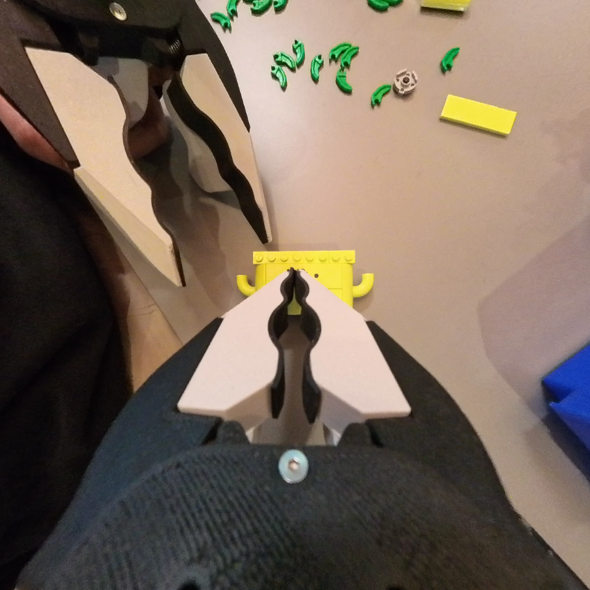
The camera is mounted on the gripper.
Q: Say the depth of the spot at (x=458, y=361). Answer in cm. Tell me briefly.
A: I'd say 17.4 centimetres.
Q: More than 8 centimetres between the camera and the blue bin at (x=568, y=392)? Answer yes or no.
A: Yes
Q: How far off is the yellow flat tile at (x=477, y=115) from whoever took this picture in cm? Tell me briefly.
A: Depth: 17.5 centimetres.
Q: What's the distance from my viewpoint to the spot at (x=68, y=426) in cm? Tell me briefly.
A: Estimated at 18.3 centimetres.
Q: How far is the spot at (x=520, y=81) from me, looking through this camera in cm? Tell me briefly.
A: Somewhere near 17.7 centimetres.
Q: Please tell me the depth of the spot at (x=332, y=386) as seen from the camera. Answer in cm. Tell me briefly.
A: Depth: 7.0 centimetres.
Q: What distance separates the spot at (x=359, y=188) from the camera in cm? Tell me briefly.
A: 18.3 centimetres.
